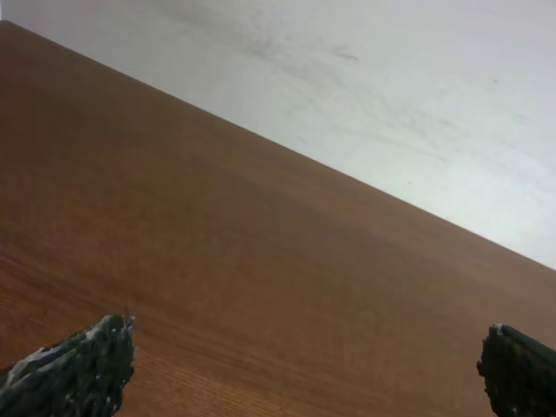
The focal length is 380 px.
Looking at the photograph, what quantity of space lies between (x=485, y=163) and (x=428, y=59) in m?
0.190

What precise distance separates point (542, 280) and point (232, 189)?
1.703ft

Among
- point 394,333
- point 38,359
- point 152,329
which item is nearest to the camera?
point 38,359

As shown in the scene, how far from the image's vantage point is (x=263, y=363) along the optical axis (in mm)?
291

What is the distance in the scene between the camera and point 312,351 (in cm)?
31.4

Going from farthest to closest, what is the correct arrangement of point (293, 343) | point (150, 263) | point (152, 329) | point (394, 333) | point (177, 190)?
1. point (177, 190)
2. point (394, 333)
3. point (150, 263)
4. point (293, 343)
5. point (152, 329)

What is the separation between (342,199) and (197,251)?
0.259m

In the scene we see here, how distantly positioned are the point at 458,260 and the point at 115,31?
63.0 cm

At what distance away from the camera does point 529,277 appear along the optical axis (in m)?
0.564

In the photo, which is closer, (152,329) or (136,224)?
(152,329)

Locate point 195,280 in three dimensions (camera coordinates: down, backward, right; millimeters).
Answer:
(63, -335, -71)

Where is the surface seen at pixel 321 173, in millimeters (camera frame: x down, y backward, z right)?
(-56, -601, 70)

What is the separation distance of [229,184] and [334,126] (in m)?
0.216

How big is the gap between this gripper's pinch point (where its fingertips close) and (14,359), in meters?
0.227

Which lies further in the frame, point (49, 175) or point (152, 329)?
point (49, 175)

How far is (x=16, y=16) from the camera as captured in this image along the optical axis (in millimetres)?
635

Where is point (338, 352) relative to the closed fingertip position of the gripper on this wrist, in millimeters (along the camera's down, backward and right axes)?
(91, -226, 44)

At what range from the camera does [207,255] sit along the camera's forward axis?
36.6cm

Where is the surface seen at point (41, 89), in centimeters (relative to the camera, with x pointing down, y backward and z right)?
(-15.1, -50.6, -29.9)

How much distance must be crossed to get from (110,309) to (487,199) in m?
0.569

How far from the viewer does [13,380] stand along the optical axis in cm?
6.7

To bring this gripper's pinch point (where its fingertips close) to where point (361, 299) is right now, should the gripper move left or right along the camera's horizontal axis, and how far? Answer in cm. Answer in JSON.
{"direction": "right", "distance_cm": 8.0}

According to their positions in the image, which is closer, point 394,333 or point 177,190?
point 394,333

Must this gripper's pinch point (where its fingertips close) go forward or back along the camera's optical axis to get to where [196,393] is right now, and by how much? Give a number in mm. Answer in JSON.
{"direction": "forward", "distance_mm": 161}

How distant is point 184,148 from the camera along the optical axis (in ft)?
1.684

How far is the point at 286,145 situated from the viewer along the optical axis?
0.633m

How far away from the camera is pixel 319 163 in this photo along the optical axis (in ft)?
2.062
